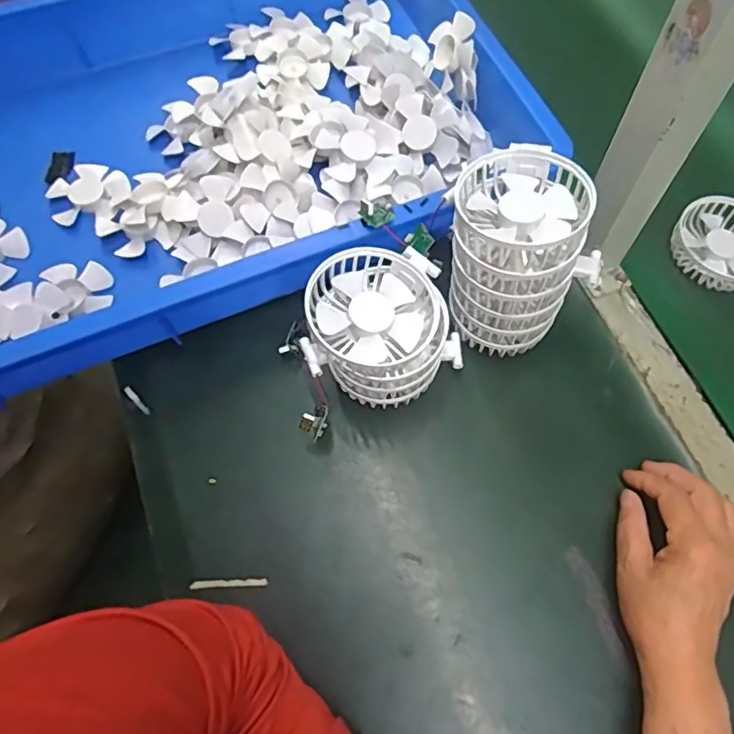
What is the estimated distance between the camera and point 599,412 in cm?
44.7

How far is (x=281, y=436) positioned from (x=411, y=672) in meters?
0.191

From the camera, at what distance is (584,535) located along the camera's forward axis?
1.370 feet

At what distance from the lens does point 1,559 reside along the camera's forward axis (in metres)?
0.886

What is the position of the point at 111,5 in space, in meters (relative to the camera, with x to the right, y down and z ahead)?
(-0.244, -0.351, 0.559)

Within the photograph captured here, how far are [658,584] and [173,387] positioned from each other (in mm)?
381

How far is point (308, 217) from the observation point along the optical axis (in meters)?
0.493

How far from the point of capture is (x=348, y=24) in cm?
60.1

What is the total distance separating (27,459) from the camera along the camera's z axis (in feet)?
2.866

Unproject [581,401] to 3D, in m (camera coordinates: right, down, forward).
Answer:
(0.178, 0.028, 0.452)

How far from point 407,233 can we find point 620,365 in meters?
0.208

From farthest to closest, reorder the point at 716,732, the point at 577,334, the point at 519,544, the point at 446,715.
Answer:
the point at 577,334 → the point at 519,544 → the point at 446,715 → the point at 716,732

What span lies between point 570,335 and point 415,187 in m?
0.187

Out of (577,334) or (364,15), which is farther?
(364,15)

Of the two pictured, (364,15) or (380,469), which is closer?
(380,469)

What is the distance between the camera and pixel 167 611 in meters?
0.317

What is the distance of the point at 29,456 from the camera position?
87.3 cm

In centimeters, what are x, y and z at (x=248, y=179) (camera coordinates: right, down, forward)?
(-9.9, -16.1, 49.0)

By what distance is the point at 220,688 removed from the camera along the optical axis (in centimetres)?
30.5

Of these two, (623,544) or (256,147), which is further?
(256,147)

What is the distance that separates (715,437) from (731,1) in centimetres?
30.7

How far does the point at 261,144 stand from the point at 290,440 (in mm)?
259

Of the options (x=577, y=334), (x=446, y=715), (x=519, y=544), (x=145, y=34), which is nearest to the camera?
(x=446, y=715)
